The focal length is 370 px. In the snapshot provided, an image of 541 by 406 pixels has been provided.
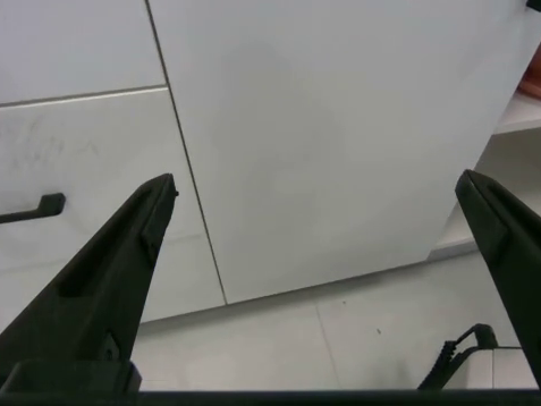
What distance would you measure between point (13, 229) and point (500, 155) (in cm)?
90.5

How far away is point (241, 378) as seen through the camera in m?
0.636

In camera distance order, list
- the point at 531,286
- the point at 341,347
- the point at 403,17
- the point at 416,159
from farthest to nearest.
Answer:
the point at 341,347 → the point at 416,159 → the point at 403,17 → the point at 531,286

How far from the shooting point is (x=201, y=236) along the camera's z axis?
18.07 inches

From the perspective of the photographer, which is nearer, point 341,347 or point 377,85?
point 377,85

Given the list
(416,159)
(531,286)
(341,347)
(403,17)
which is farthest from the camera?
(341,347)

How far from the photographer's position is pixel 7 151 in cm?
32.7

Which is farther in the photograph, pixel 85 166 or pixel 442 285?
pixel 442 285

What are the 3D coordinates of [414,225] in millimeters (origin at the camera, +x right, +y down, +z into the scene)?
(214, 33, 536)

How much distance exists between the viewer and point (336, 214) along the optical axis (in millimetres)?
476

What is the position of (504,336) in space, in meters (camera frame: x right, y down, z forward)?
(0.448, 0.255, 0.675)

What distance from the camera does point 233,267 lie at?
0.522m

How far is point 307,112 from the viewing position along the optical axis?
0.351 metres

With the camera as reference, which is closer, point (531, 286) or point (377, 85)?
point (531, 286)

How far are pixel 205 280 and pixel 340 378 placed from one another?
30.5 centimetres

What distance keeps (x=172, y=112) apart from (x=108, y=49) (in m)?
0.068

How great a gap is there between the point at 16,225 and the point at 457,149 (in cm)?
48.7

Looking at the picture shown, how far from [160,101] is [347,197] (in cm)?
24.5

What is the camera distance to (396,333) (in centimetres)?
68.0

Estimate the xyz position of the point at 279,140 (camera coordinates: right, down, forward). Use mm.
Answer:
(10, -62, 370)

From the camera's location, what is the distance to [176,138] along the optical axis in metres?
0.346

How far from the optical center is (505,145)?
0.836 m

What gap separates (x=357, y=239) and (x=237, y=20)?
350mm
